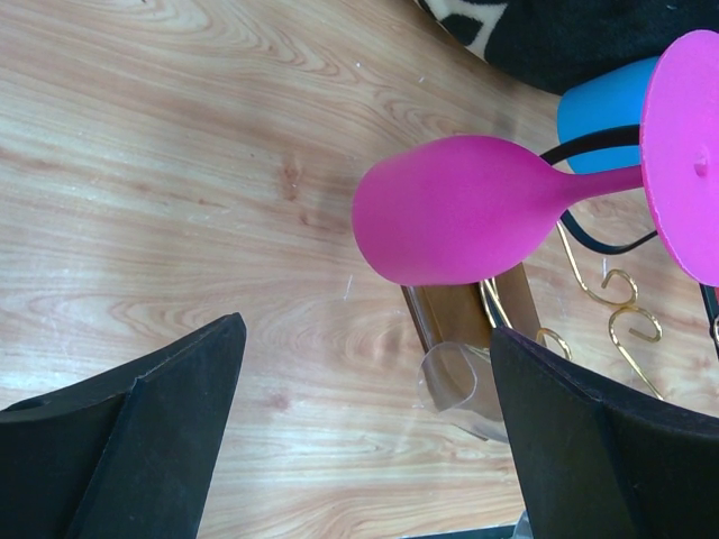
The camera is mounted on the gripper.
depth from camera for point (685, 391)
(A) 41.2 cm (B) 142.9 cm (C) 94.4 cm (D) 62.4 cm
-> D
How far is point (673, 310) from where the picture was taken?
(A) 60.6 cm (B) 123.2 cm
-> A
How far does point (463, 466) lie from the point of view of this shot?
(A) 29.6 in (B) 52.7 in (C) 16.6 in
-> C
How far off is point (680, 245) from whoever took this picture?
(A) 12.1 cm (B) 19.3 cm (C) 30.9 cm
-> A
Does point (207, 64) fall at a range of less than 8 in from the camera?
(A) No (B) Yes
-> A
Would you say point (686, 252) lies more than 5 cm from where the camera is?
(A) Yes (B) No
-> A
